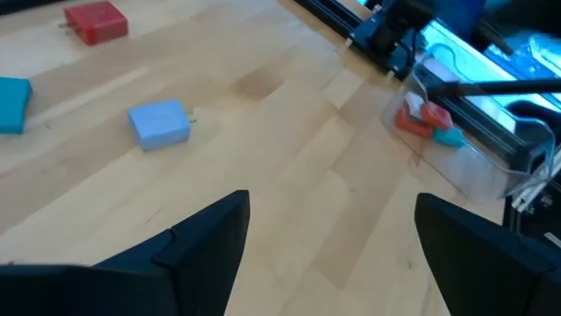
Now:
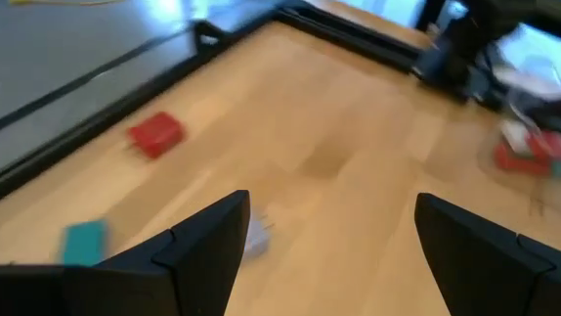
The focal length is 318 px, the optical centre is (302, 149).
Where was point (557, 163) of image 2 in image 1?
[438, 131]
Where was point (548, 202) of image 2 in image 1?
[425, 156]
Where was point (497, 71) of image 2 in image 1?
[417, 54]
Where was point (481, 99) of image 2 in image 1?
[397, 71]
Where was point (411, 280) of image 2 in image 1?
[304, 186]
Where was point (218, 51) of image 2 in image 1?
out of view
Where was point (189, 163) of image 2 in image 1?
[126, 57]
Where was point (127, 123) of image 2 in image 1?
[68, 4]
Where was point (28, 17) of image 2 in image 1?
out of view
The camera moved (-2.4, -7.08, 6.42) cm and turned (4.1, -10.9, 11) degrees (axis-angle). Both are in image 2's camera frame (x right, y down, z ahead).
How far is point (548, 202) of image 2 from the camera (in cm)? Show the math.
Same point in image 1: (425, 156)
Lens distortion: small
With the camera's turn undone = (425, 156) rotated by (-4.1, 10.9, -11) degrees = (502, 148)
Shift in y = 148 − 202 = -54 px
Pixels from centre = 148 − 149 = -1 px
Depth = (focal length × move down − pixels from centre × move ahead) ÷ shift = (318 × (-7.08) − (-1) × 6.42) ÷ (-54) = (-2251.44 − (-6.42)) ÷ (-54) = -2245.02 ÷ (-54) = 41.6 cm
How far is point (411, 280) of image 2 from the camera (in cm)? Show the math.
Same point in image 1: (304, 186)
Lens distortion: small
With the camera's turn undone = (304, 186) rotated by (-4.1, 10.9, -11) degrees = (375, 203)
Shift in y = 203 − 280 = -77 px
Pixels from centre = 203 − 149 = 54 px
Depth = (focal length × move down − pixels from centre × move ahead) ÷ shift = (318 × (-7.08) − 54 × 6.42) ÷ (-77) = (-2251.44 − 346.68) ÷ (-77) = -2598.12 ÷ (-77) = 33.7 cm
